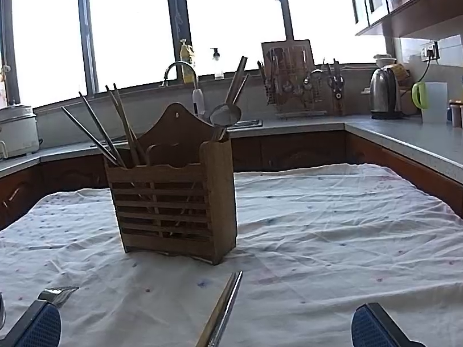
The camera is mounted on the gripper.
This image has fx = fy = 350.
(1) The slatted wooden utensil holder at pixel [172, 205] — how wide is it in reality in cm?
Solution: 15.9 centimeters
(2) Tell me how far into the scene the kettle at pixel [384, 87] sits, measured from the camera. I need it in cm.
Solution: 131.6 centimeters
